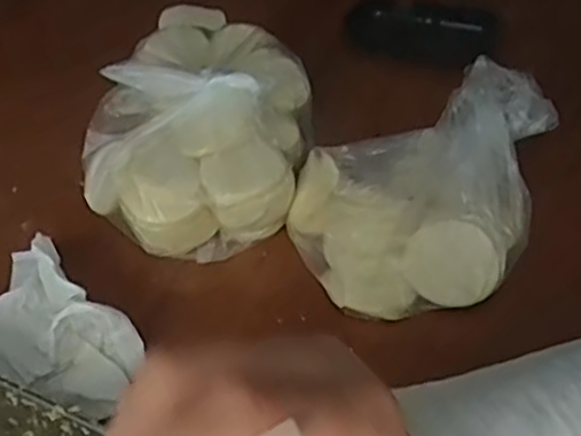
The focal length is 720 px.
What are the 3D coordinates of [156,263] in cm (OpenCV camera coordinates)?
(-7.8, 2.6, 42.4)

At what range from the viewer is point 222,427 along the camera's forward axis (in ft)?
0.494

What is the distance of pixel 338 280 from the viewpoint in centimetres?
38.3

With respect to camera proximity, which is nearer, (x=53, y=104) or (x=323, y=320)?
(x=323, y=320)

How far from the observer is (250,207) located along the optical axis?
1.312ft

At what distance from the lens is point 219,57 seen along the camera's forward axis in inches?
19.02

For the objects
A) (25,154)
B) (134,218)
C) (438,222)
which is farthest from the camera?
(25,154)

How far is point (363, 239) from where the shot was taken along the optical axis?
0.382 meters

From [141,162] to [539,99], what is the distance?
0.767ft

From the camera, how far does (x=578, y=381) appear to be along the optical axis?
0.267m

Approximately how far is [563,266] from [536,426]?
0.676 feet

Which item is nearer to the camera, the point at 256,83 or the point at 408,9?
the point at 256,83

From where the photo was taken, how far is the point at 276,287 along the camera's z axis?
1.337 feet

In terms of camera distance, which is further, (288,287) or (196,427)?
(288,287)

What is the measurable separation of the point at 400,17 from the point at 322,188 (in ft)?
0.701

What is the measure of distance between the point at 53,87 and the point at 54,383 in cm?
28.5

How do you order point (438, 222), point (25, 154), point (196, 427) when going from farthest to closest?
point (25, 154) > point (438, 222) > point (196, 427)

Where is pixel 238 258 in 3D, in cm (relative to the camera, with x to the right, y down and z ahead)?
(-3.0, 2.4, 42.3)

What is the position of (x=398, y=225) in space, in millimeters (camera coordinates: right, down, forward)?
(57, 4, 378)

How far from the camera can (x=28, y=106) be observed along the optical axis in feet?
1.830

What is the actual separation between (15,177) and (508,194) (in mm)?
327

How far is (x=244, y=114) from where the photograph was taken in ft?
1.398

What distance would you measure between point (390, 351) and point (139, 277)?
150 millimetres
